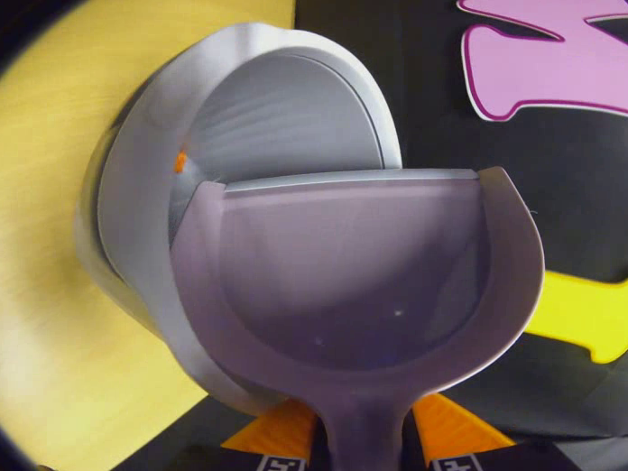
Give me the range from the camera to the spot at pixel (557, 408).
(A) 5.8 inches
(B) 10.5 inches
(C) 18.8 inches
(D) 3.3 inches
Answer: (B)
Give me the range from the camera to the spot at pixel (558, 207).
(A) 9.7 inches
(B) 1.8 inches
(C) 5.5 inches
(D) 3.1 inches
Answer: (A)
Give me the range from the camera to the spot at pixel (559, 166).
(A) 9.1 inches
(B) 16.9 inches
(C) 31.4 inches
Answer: (A)
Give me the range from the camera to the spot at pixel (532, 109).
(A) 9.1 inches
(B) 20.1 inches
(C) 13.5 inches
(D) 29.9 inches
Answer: (A)
